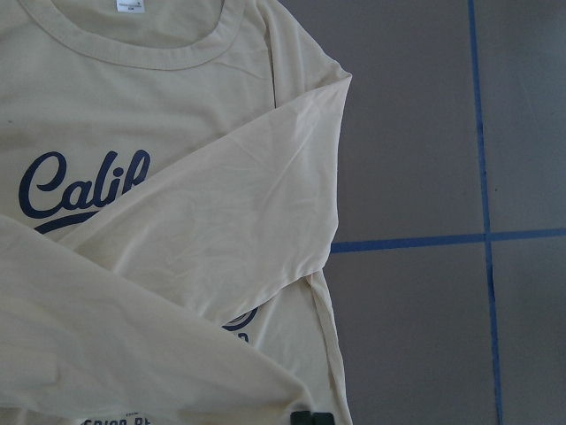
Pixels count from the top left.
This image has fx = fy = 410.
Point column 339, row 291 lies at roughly 39.5 centimeters from the camera.
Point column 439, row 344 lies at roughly 44.7 centimeters from the camera.
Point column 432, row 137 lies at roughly 46.5 centimeters from the camera.
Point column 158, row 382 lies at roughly 20.3 centimeters from the camera.
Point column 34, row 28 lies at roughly 29.5 centimeters from the camera.
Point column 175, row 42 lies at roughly 34.1 centimeters from the camera.
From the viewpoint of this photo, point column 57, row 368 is 21.3 centimeters away.
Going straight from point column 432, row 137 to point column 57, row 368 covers 41.7 centimeters.
